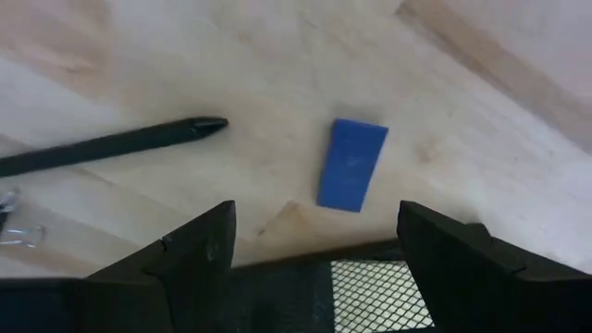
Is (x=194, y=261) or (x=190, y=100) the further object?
(x=190, y=100)

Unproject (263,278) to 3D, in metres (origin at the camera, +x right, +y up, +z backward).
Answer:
(-0.017, -0.064, -0.169)

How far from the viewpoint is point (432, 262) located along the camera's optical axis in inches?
3.36

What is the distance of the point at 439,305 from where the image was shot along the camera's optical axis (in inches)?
3.24

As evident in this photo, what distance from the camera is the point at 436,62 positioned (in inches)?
3.87

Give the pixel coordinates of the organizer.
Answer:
(364, 283)

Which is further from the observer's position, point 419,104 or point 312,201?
point 312,201

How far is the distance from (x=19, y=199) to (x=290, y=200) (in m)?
0.157

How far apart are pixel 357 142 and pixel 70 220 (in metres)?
0.173

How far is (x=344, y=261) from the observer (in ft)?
0.521

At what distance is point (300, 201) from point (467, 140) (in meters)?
0.075

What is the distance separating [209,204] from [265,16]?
0.095 m

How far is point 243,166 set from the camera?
5.32 inches

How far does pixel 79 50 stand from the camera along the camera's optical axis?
111 millimetres

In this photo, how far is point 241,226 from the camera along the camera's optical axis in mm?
161

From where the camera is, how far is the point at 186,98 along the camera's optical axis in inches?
4.64

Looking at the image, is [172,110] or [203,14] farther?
[172,110]

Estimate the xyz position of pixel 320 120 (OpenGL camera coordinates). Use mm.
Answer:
(10, 17, -117)
